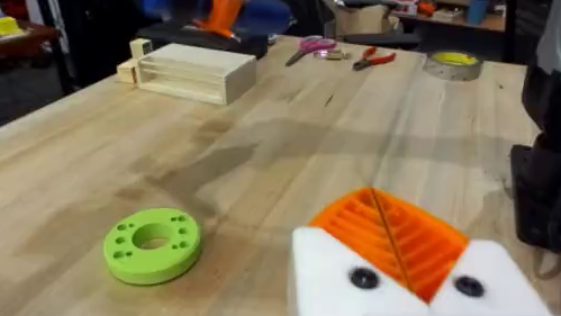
Camera distance of the spot at x=253, y=80? Use meters.
Around 0.750 m.

Camera distance of the spot at x=32, y=98? Use meters.
Around 2.869 m.

Camera distance of the spot at x=276, y=105? Use meters.
Around 0.684 m.

Camera distance of the spot at x=328, y=21? Use meters.
Around 1.545 m.

Camera distance of the spot at x=376, y=283? Use meters.
Around 0.109 m.

Camera distance of the spot at x=539, y=251? Use meters.
Around 0.402 m.

